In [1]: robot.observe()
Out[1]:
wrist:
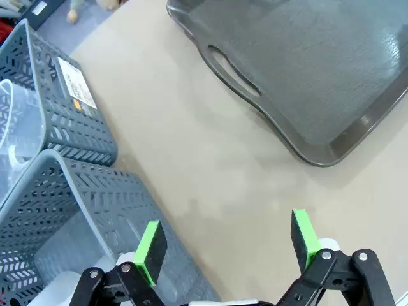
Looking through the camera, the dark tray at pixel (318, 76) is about 23 centimeters away.
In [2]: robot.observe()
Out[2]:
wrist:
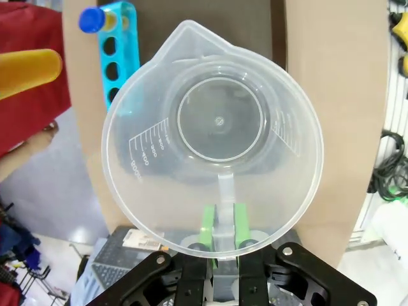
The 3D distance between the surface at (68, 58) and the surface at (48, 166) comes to 162 centimeters.
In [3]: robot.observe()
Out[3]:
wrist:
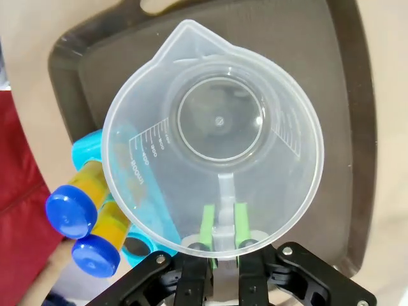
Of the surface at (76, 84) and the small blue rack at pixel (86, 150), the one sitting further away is the surface at (76, 84).
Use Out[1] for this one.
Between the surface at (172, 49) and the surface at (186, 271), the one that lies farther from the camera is the surface at (172, 49).
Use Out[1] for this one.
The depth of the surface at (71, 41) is 158 centimeters.
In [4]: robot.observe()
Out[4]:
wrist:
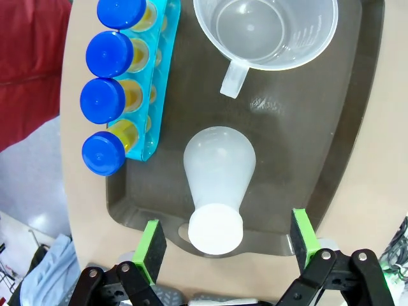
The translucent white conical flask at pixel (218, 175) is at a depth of 19 centimeters.
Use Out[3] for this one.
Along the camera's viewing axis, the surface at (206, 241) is 10 centimeters out.
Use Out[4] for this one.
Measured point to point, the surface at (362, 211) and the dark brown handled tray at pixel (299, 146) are 17 centimeters apart.
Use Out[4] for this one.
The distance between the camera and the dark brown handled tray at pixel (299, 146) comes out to 27 centimeters.
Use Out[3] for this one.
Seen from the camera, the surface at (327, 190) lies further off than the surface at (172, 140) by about 5 centimeters.
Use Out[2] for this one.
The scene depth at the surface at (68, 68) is 35 centimeters.
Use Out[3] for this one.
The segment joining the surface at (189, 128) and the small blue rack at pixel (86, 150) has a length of 9 centimeters.
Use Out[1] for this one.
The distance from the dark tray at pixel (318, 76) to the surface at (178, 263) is 25 centimeters.
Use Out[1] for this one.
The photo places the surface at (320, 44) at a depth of 23 centimeters.
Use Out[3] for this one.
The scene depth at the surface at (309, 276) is 8 centimeters.
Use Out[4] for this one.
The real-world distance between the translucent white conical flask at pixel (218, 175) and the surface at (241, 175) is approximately 3 centimeters.
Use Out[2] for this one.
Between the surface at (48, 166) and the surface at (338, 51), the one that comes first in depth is the surface at (338, 51).
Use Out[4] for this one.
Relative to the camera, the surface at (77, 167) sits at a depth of 31 centimeters.
